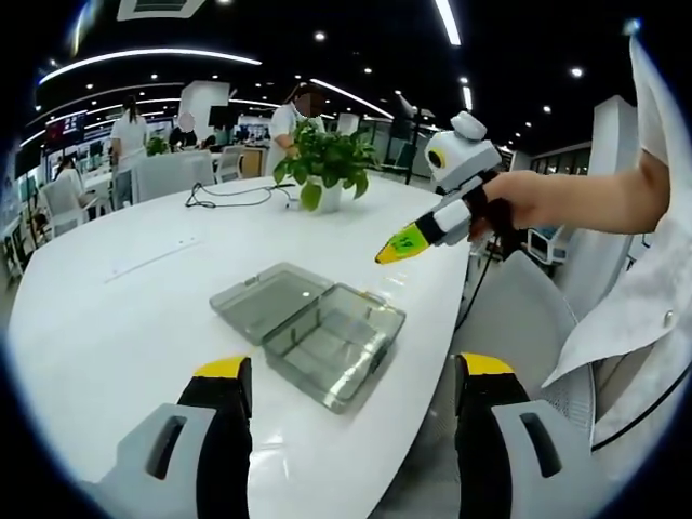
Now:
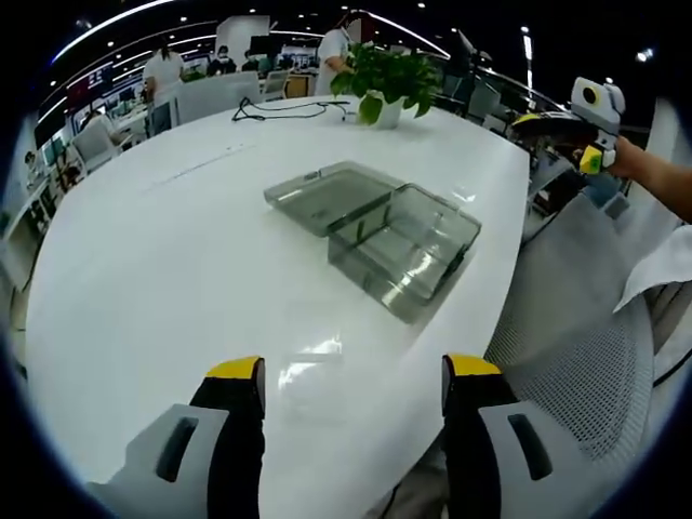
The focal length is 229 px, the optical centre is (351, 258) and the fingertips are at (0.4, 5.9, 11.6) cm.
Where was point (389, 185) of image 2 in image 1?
[321, 285]
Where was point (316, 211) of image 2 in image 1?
[253, 320]
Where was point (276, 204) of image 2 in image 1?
[219, 312]
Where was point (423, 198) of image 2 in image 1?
[351, 296]
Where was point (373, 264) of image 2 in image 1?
[301, 373]
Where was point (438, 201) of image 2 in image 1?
[366, 297]
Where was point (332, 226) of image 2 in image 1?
[266, 337]
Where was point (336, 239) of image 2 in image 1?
[268, 350]
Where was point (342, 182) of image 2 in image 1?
[279, 283]
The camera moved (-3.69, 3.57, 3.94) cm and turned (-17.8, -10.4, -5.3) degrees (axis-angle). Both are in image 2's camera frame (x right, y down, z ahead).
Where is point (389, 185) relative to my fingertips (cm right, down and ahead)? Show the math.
Same point in image 1: (321, 285)
Lens distortion: too large to triangulate
Depth: about 31.3 cm
Right of the camera: about 5.5 cm
Down from the camera: about -10.5 cm
Offset = (right, down, depth) - fingertips = (5.5, -10.5, 31.3) - (0.4, 5.9, 11.6) = (5.1, -16.4, 19.7) cm
If I closed now, would that point be between the fingertips? no
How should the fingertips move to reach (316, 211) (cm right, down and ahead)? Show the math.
Same point in image 1: (253, 320)
Lens distortion: too large to triangulate
Depth: about 25.2 cm
Right of the camera: about -4.0 cm
Down from the camera: about -5.3 cm
Offset = (right, down, depth) - fingertips = (-4.0, -5.3, 25.2) - (0.4, 5.9, 11.6) = (-4.4, -11.2, 13.6) cm
If I closed now, would that point be between the fingertips? no
